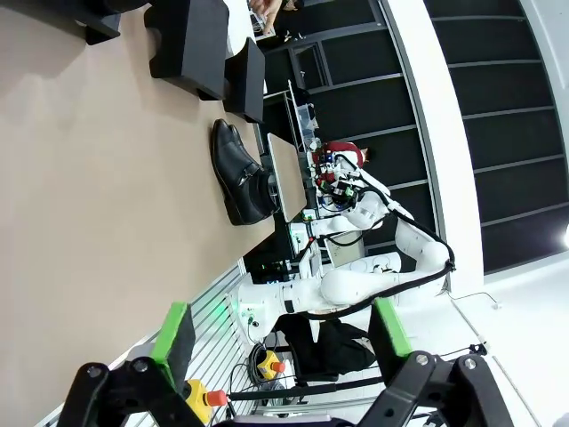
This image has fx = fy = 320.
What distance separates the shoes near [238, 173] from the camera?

75.4 centimetres

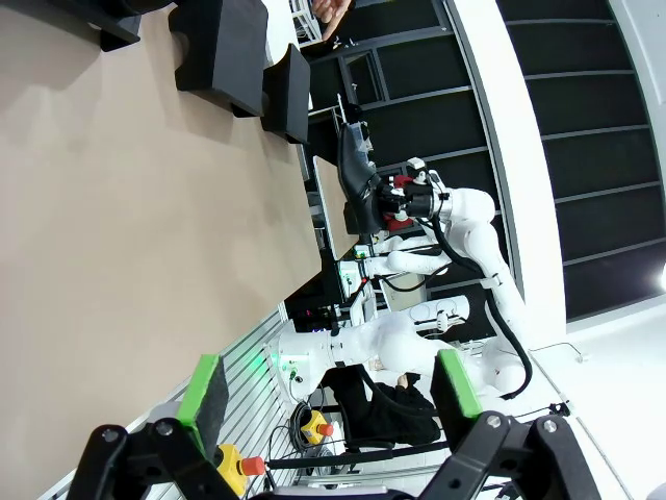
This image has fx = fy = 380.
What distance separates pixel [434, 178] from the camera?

93.0 centimetres

